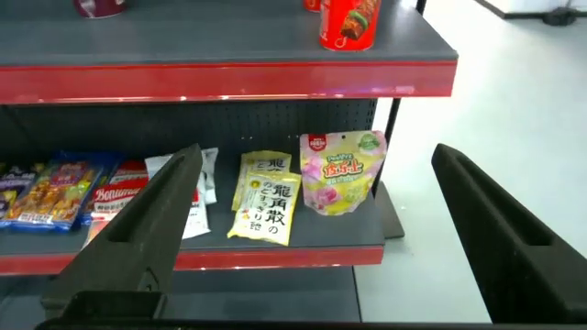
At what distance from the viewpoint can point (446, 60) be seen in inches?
12.95

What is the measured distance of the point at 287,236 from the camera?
63.6 cm

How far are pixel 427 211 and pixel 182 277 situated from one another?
1.036 m

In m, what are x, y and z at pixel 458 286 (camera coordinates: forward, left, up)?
(1.122, -0.601, -0.444)

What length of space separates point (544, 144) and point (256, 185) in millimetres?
1777

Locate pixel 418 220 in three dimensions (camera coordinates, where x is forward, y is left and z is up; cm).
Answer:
(131.5, -53.5, -23.5)

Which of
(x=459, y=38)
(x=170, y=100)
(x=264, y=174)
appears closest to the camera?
(x=170, y=100)

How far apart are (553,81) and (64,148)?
2730 mm

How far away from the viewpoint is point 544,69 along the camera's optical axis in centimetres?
215.3

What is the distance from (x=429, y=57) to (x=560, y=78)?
2.466 metres

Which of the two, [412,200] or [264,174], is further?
[412,200]

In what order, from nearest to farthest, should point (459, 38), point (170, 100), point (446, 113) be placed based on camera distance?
point (170, 100) → point (446, 113) → point (459, 38)

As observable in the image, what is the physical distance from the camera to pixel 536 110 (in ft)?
6.149

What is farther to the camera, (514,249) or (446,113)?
(446,113)

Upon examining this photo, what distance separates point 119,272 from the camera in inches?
2.80

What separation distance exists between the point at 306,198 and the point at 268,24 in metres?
0.388

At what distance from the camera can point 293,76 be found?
13.01 inches

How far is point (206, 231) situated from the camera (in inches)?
25.48

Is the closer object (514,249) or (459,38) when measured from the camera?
(514,249)

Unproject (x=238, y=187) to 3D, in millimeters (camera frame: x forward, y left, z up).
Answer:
(726, 134, -51)

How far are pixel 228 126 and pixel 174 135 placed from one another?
0.476ft

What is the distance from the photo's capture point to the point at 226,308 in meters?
0.938

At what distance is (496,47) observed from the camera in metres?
2.337
